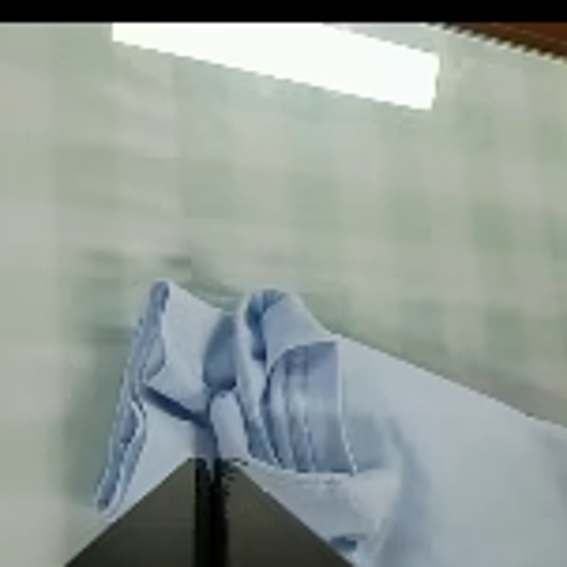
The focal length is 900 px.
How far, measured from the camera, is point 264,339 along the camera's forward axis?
494 millimetres

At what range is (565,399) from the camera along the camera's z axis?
663 millimetres

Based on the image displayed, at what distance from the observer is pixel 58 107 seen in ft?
1.635

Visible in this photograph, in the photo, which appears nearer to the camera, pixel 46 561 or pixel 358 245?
pixel 46 561

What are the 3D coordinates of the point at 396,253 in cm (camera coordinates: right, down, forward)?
(7.4, -2.0, 60.9)

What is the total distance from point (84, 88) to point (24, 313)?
138mm

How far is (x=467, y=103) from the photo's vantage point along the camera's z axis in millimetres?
683

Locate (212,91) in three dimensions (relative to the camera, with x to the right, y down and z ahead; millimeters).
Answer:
(-44, -117, 559)

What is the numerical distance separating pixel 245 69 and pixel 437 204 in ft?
0.542

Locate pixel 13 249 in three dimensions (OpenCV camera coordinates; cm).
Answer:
(-14.0, -1.8, 46.3)

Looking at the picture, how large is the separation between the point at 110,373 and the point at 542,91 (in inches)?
17.26

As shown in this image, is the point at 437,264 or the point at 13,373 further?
the point at 437,264

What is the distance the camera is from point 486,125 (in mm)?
689

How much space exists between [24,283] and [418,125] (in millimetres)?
316

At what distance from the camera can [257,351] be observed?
1.610 feet

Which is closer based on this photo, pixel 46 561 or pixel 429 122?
pixel 46 561

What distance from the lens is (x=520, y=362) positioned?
0.647m

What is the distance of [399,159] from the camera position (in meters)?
0.632

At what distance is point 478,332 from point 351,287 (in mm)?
110

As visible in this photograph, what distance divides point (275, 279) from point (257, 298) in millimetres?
46

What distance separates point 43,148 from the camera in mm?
487
